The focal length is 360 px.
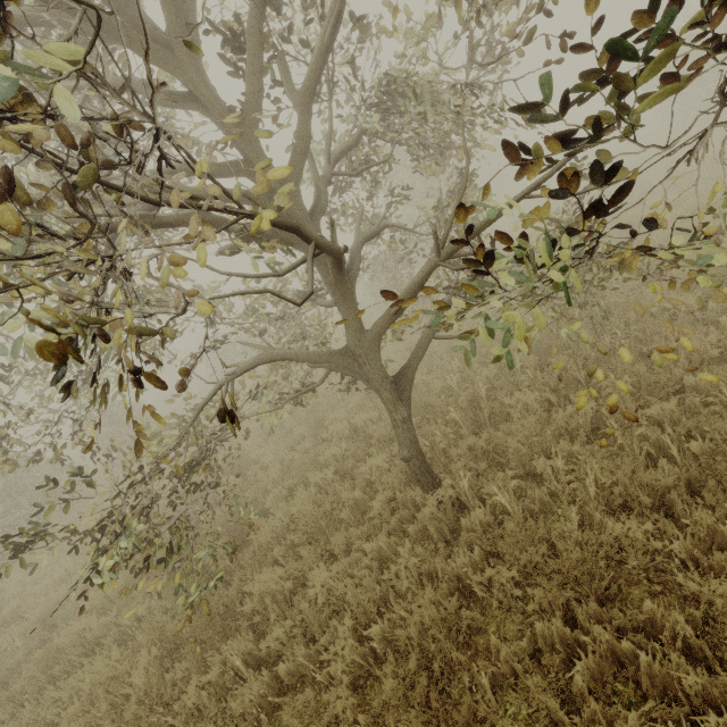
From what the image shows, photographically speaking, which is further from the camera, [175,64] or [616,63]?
[175,64]

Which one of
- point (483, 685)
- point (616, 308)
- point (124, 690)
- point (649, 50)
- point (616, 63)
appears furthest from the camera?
point (616, 308)

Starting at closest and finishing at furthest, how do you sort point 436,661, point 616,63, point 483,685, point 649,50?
point 649,50, point 616,63, point 483,685, point 436,661

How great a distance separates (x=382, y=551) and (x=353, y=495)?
1.07 m

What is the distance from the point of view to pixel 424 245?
16.7 meters

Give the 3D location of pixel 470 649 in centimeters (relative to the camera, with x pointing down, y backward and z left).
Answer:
(260, -331, -98)

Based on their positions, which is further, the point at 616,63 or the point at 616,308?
the point at 616,308

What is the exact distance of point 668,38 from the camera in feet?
4.30

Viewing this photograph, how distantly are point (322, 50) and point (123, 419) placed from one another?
53.1 feet

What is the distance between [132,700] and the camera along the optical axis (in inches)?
160

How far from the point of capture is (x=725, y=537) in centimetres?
293

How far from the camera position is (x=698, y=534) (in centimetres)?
297

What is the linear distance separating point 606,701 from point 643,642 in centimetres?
51

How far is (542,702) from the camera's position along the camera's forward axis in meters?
2.63

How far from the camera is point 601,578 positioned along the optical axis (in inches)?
122

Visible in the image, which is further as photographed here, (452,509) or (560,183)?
(452,509)

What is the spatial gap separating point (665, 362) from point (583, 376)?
3.14 feet

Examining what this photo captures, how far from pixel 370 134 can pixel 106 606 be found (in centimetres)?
877

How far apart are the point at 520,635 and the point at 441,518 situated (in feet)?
4.75

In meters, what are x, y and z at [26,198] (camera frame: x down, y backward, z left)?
(-0.54, -1.19, 1.10)

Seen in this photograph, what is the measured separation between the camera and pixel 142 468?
407 cm

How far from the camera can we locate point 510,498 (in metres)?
3.99
